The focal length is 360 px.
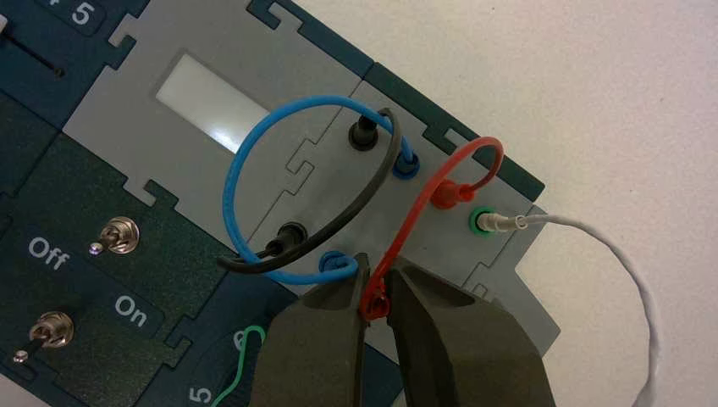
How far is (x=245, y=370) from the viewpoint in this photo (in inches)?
5.93

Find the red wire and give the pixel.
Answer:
(420, 206)

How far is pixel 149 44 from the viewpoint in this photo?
0.539ft

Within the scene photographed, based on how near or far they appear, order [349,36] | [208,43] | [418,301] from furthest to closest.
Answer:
[349,36]
[208,43]
[418,301]

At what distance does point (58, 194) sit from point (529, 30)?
30.0 centimetres

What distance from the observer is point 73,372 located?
0.168m

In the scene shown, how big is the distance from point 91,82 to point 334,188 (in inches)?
4.80

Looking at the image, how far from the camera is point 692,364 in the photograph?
264 mm

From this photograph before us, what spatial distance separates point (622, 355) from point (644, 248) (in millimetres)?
80

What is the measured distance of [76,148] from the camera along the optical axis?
0.165 meters

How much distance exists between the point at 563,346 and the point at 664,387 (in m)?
0.082

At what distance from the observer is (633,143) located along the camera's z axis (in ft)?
0.845

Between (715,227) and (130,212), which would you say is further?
(715,227)

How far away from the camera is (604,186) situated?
0.258 metres

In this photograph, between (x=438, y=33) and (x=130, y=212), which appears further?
(x=438, y=33)

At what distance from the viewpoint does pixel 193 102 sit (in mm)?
166

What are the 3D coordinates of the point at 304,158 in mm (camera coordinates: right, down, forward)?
(-24, -20, 167)

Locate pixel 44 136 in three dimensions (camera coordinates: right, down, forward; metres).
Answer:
(-0.144, -0.030, 0.164)
